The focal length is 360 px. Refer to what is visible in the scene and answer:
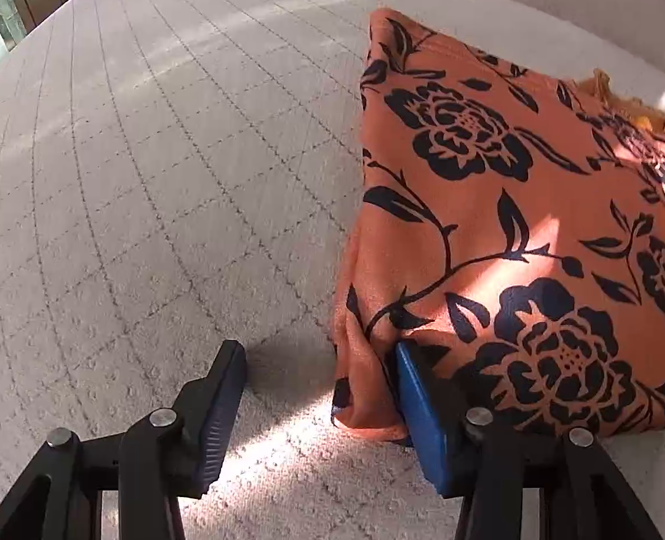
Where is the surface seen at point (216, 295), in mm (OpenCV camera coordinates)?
(-45, 10, 136)

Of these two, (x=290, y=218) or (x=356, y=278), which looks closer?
(x=356, y=278)

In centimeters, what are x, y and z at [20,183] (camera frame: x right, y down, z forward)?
(-19.9, -5.4, 16.1)

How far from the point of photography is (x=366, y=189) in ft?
0.451

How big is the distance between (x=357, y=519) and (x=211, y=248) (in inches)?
4.77

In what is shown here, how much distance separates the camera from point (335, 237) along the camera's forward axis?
0.154 meters

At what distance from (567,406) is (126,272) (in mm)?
185

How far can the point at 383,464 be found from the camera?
113mm

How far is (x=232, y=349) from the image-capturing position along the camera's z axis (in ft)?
0.370

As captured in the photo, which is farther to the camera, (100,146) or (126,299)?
(100,146)

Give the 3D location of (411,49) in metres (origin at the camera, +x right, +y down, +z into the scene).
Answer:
(0.052, -0.137, 0.192)

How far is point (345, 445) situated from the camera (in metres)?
0.115

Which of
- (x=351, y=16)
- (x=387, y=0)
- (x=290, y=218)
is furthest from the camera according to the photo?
(x=387, y=0)

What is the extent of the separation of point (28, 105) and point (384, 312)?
0.333m

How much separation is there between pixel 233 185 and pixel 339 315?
0.082m

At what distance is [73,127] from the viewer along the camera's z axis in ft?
0.613

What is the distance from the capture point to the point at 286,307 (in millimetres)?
137

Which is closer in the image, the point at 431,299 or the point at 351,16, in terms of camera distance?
the point at 431,299

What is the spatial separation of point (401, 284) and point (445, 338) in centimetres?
2.4

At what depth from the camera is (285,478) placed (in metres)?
0.108

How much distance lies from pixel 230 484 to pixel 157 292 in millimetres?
80

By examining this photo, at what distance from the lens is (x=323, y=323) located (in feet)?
0.443

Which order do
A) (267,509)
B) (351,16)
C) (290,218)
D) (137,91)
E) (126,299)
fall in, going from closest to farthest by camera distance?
1. (267,509)
2. (126,299)
3. (290,218)
4. (137,91)
5. (351,16)
